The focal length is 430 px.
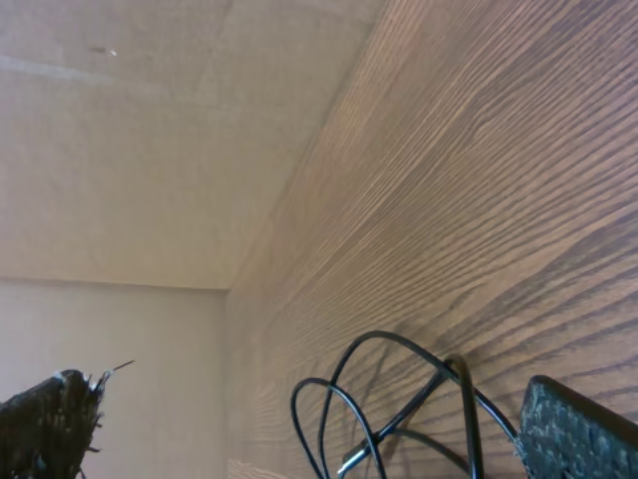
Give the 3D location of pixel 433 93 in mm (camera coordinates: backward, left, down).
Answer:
(-287, -76, -97)

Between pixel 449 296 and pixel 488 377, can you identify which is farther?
pixel 449 296

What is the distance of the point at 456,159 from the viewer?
26.0 centimetres

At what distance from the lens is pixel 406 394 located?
299mm

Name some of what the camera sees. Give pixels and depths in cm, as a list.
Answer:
- pale wall (92, 147): 51.7 cm

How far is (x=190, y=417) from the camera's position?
100.7 centimetres

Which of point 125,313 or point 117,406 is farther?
point 125,313

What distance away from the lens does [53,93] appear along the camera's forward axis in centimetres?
43.1

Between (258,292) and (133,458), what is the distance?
1.708 ft

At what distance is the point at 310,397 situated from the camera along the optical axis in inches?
18.90

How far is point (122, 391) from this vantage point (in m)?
0.979

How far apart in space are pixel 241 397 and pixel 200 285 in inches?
11.89

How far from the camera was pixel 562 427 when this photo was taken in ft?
0.266

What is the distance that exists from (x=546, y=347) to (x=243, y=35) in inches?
13.53

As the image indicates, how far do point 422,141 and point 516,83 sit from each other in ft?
0.280

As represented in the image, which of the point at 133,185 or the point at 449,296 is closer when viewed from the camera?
the point at 449,296

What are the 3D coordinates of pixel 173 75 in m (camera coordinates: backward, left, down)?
(-0.421, 0.143, -0.162)

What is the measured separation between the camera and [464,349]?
24.5cm
